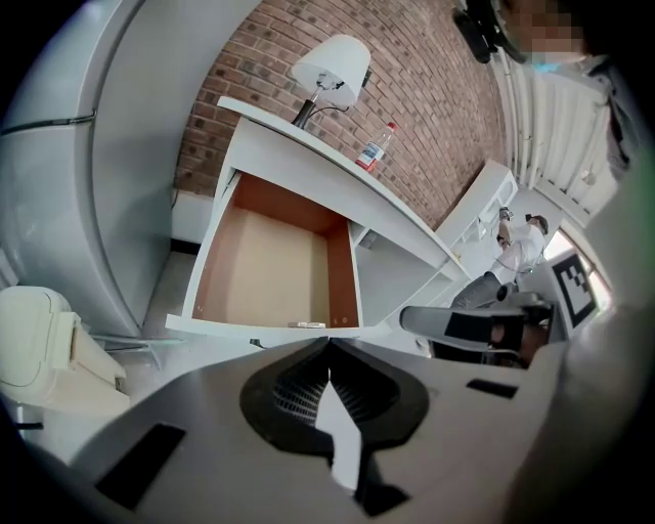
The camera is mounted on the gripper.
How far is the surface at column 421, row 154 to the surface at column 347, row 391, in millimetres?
About 1344 mm, straight-line.
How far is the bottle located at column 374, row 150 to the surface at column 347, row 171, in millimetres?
About 289 mm, straight-line.
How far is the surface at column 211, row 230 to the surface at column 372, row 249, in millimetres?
About 967 mm, straight-line.
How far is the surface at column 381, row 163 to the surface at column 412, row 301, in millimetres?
About 969 mm, straight-line.
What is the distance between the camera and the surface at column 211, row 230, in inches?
The depth is 7.7 in.
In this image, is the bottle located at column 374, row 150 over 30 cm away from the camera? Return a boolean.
true
